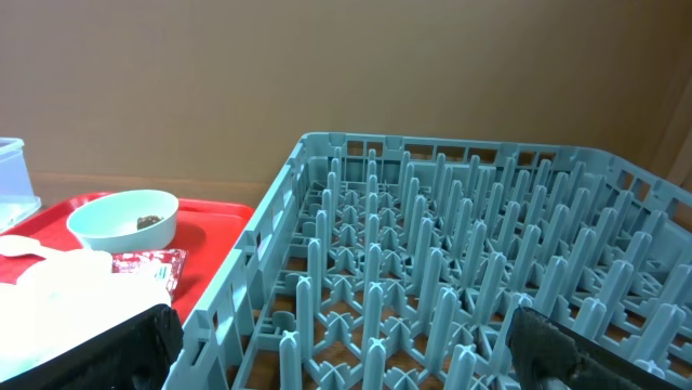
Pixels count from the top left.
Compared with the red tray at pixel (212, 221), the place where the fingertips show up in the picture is lower.
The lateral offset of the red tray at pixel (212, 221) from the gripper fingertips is 18.7 cm to the left.
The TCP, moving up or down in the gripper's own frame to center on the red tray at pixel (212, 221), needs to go 17.0 cm down.
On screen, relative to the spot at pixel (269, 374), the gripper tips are higher.
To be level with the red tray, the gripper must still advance 36.2 cm.
